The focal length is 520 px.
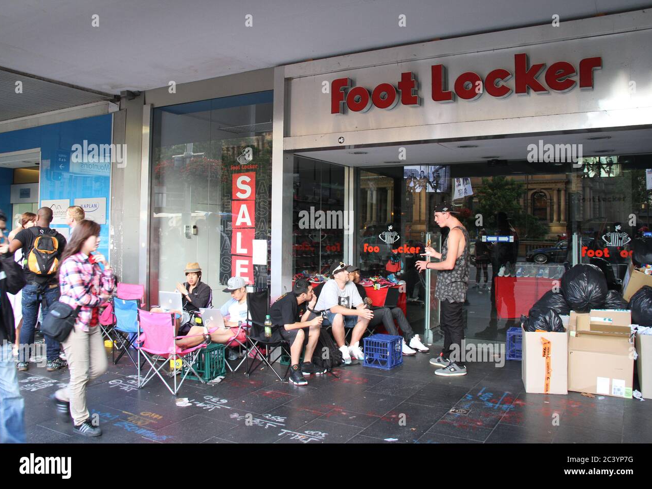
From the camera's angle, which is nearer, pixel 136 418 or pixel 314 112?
pixel 136 418

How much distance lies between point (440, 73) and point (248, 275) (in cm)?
388

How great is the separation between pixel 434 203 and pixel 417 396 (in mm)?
3655

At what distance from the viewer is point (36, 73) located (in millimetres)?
7932

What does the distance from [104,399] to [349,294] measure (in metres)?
3.07

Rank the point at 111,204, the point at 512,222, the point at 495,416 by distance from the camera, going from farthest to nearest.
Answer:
1. the point at 111,204
2. the point at 512,222
3. the point at 495,416

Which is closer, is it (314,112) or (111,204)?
(314,112)

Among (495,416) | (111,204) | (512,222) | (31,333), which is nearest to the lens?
(495,416)

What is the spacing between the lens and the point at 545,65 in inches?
222

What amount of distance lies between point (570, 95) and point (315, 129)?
3144 mm

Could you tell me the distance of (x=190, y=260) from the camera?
27.7ft

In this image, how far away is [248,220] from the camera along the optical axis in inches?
307

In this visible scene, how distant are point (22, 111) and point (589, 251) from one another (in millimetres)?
10476

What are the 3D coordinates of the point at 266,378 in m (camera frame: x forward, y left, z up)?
(6.02, 0.69, -1.55)

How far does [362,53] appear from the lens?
6.68 meters

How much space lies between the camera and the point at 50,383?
5783mm

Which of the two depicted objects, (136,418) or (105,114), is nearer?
(136,418)

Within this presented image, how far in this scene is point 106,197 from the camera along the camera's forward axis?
30.1 feet

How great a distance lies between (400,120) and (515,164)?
220cm

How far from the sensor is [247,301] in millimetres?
6083

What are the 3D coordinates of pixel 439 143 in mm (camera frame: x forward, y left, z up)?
(6460, -1403, 1247)

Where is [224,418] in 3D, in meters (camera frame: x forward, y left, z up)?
(4.68, 0.92, -1.57)

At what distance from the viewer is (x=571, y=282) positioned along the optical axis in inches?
236
